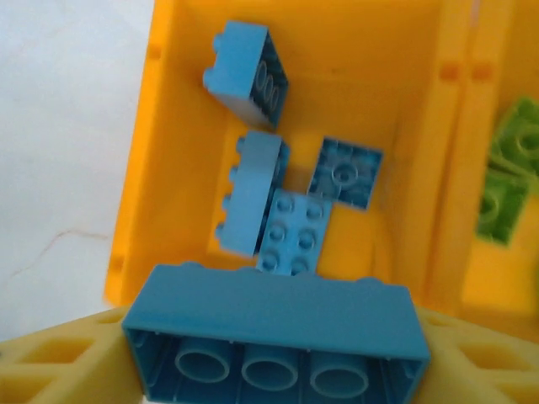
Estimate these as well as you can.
The distance from the gripper fingertips to the long blue brick at (279, 316) is what? In cm, please. Roughly is fine.
The long blue brick at (279, 316) is 3 centimetres away.
